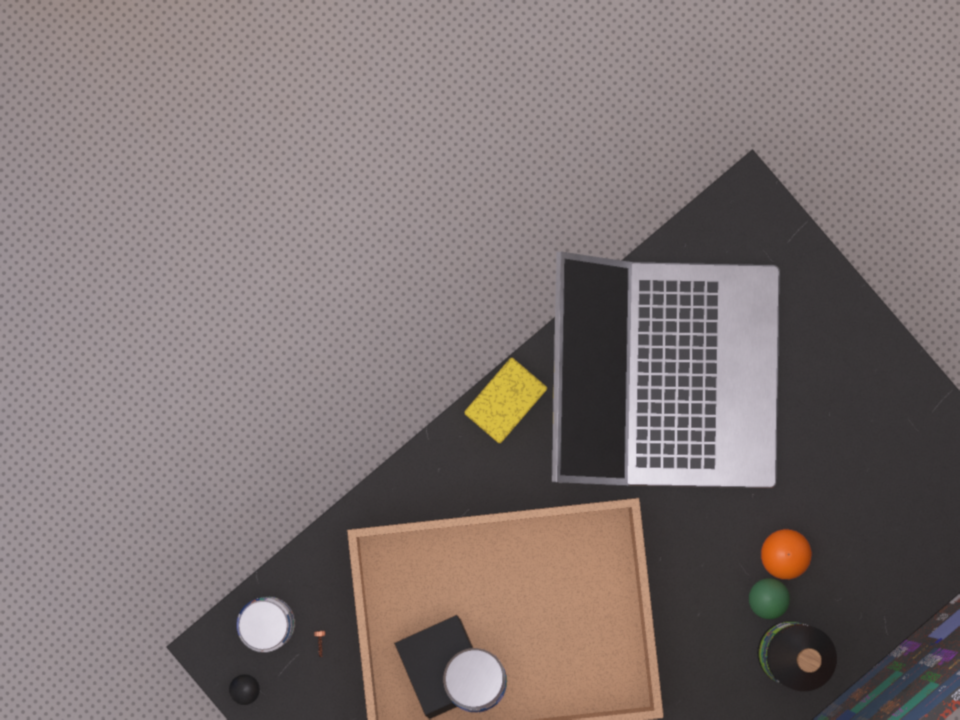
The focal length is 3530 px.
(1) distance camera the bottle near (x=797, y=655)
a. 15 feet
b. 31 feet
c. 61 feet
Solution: a. 15 feet
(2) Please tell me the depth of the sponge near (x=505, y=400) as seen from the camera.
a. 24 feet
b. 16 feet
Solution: b. 16 feet
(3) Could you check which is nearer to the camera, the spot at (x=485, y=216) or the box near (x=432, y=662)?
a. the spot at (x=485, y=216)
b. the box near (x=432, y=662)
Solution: b. the box near (x=432, y=662)
